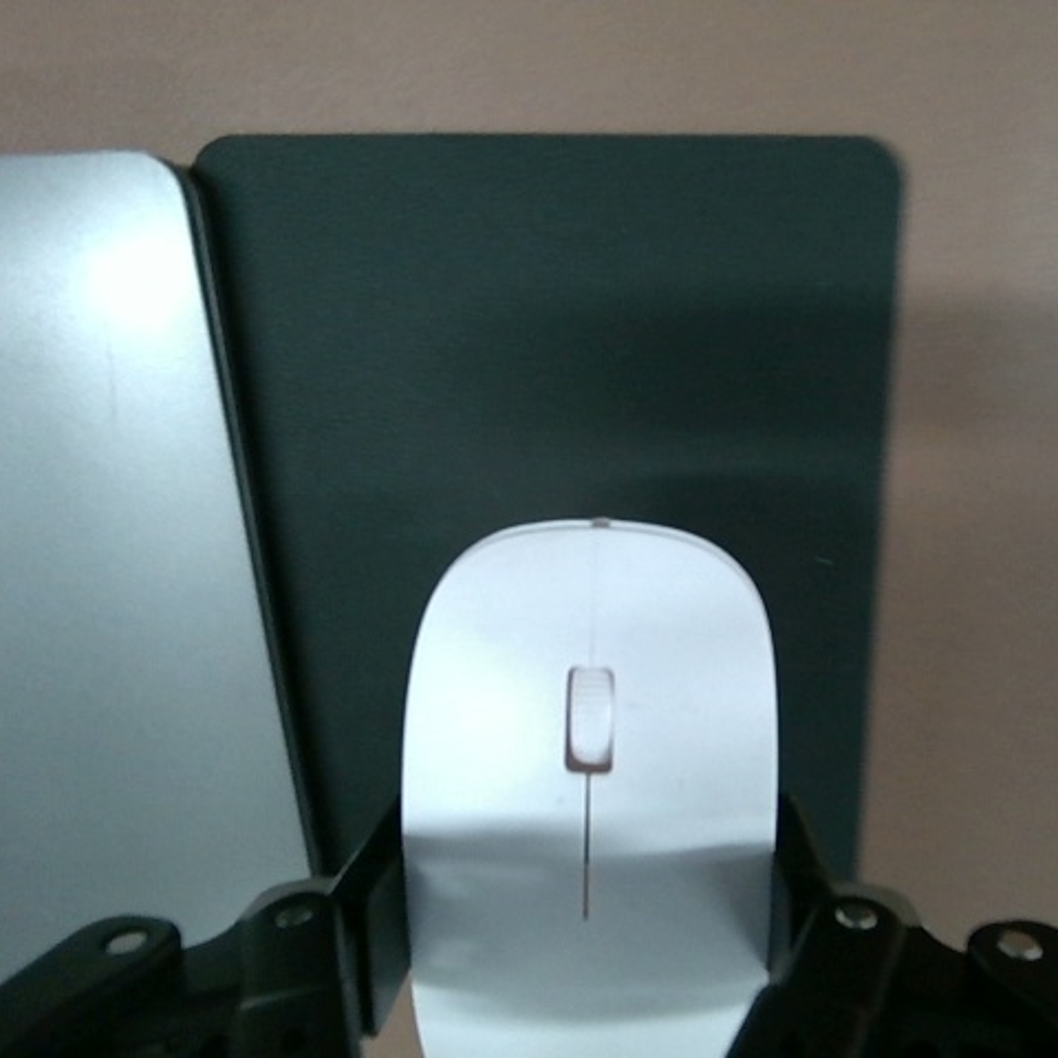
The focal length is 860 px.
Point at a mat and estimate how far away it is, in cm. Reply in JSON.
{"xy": [552, 333], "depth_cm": 20.2}
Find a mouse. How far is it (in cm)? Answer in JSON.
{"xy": [594, 728], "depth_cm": 12.6}
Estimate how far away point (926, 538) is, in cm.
22.0
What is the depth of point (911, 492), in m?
0.216
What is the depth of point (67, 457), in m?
0.195
